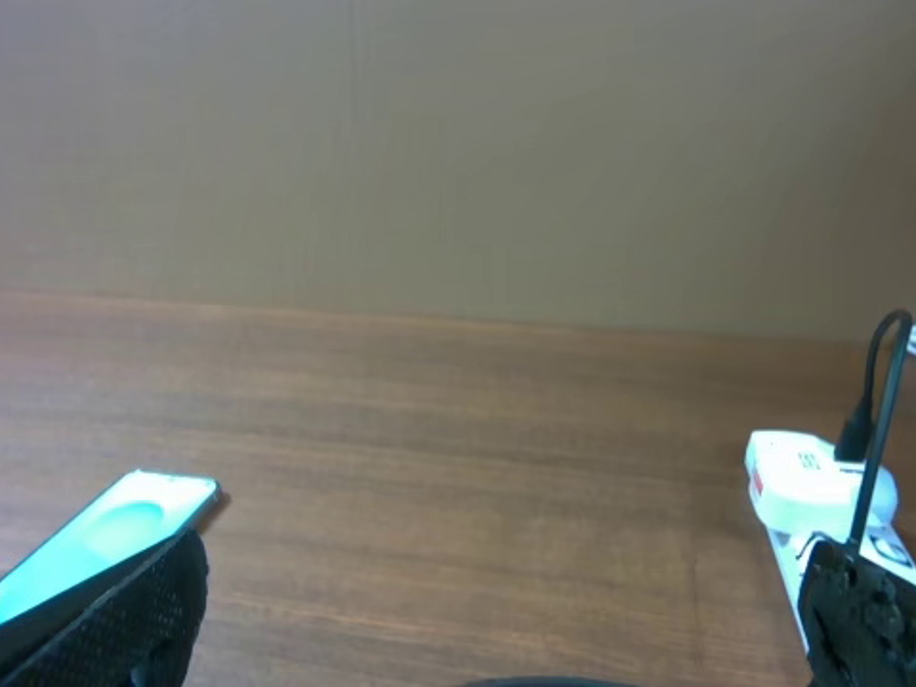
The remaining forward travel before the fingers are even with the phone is 8.7 in.
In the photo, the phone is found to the left of the gripper.
